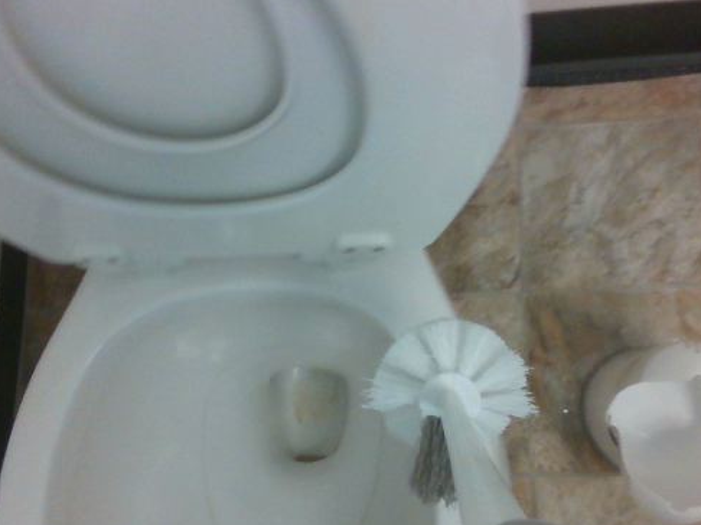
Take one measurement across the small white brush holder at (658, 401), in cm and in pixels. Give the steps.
Physical size ≈ 14.4 cm
Opposite edges: (646, 510), (670, 345)
Apparent size = √((670 − 646)² + (510 − 345)²) = 167 px
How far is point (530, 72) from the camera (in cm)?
102.2
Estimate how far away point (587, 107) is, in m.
1.008
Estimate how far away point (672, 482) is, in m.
0.774
